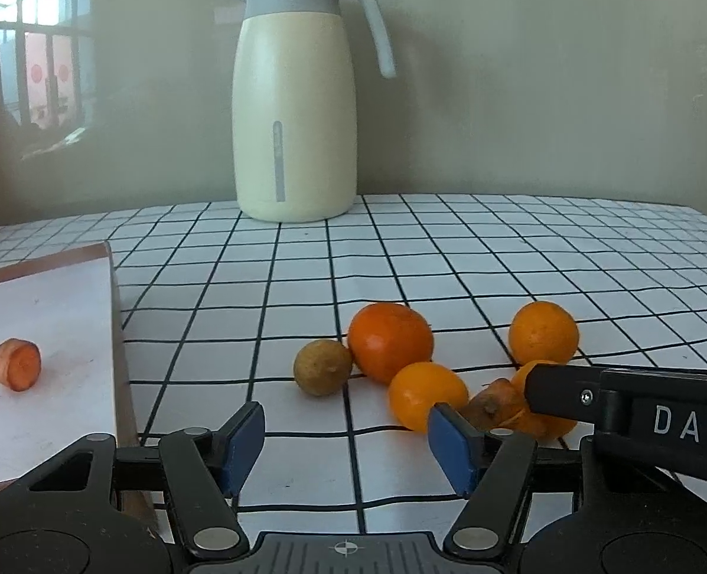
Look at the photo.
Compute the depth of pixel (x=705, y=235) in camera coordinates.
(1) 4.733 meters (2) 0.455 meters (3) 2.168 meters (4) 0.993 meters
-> (2)
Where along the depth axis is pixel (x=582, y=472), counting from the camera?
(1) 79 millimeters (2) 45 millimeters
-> (1)
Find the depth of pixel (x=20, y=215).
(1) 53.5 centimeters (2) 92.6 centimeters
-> (1)
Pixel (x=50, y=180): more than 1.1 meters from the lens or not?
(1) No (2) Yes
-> (1)
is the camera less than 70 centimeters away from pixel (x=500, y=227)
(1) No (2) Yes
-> (2)
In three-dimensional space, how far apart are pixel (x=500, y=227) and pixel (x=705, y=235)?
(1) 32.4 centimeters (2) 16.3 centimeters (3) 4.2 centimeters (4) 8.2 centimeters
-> (1)
